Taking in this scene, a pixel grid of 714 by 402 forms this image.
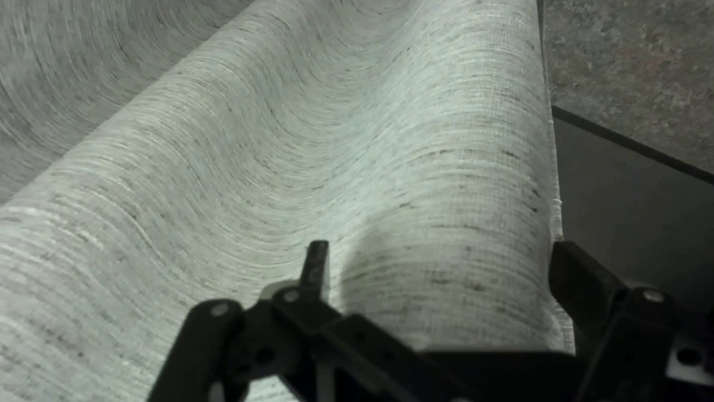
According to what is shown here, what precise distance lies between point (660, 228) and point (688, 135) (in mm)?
461

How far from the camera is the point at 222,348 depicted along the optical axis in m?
0.096

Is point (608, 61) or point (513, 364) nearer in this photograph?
point (513, 364)

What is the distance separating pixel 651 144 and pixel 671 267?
70.0 cm

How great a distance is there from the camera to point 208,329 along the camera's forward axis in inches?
3.95

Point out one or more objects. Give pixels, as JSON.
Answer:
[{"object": "curtain", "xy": [250, 140]}]

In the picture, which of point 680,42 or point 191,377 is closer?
point 191,377

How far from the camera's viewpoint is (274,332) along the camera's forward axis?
4.42 inches

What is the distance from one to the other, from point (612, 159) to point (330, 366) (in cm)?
170.1

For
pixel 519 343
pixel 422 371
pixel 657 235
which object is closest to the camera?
pixel 422 371

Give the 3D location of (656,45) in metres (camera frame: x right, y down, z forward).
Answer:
(0.869, -0.460, 1.198)

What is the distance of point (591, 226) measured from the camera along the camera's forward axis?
5.740 ft

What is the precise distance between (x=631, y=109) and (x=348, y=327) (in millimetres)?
1584

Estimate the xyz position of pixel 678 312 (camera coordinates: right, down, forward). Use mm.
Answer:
(85, 30, 110)

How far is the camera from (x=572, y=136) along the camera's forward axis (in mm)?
1481

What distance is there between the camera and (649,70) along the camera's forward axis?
4.108 feet

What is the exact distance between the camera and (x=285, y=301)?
0.112 meters

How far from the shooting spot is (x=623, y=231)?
1719mm
